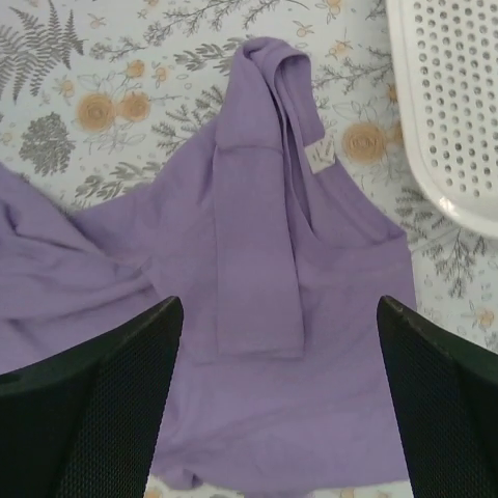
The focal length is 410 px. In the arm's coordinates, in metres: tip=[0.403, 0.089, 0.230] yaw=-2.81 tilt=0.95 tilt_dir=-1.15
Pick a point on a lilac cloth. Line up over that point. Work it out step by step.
Lilac cloth: pixel (276, 254)
Where the gripper would land: (313, 293)
Offset right in the image ≈ -0.033 m
Offset up in the image ≈ 0.034 m
Image right, in the arm's axes = (cos(yaw), sin(yaw)) = (cos(-2.81), sin(-2.81)) = (-0.946, -0.326)
Image up, in the arm's axes = (-sin(yaw), cos(yaw)) = (0.326, -0.946)
Move = offset right × image right + offset up × image up = -0.033 × (-0.946, -0.326) + 0.034 × (0.326, -0.946) = (0.042, -0.021) m
Goal = tip + move = (0.403, 0.089) + (0.042, -0.021) = (0.445, 0.068) m
Length of the move = √(0.042² + (-0.021)²) = 0.047 m
Already lined up (within 0.02 m)? 0.047 ≥ 0.02, so no
